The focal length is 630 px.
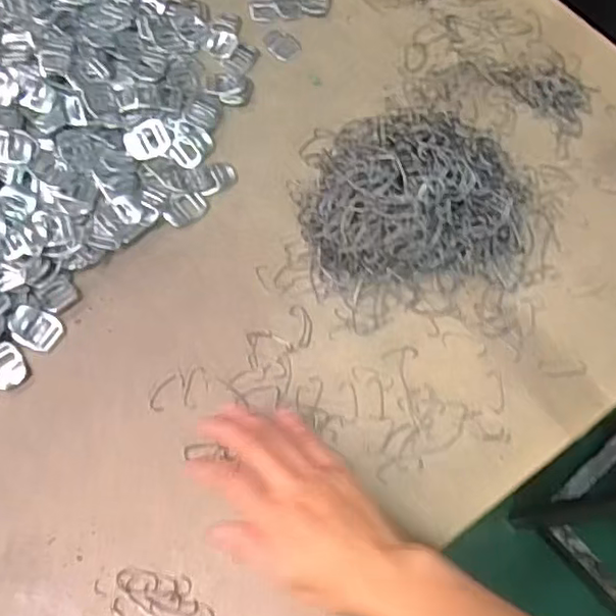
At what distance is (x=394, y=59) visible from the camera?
63.6cm

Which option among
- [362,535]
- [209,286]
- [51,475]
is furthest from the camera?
[209,286]

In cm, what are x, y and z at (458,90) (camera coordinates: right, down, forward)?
(14.8, -21.5, 61.9)

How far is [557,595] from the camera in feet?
3.960

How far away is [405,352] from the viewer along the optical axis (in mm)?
511

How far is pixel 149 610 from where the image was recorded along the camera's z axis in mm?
432

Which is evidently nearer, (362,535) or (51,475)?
(362,535)

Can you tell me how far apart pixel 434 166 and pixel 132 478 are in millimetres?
329

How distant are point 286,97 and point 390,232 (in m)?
0.203

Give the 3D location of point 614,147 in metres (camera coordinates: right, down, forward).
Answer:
(0.289, -0.152, 0.592)

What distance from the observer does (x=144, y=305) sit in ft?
1.722

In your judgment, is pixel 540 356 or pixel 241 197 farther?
pixel 241 197

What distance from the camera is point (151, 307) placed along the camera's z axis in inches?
20.64

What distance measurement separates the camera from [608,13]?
27.12 inches

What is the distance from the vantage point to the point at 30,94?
1.827 ft

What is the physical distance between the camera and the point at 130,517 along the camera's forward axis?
456 millimetres

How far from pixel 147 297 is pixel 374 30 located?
0.366m

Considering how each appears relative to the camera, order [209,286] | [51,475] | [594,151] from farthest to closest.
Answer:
[594,151] → [209,286] → [51,475]

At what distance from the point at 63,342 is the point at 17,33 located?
1.032 ft

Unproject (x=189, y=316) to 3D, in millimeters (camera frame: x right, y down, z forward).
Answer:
(-99, 7, 521)

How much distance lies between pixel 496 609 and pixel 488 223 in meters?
0.298

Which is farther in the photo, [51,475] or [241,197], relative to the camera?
[241,197]

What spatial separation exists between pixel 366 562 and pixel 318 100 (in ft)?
1.428
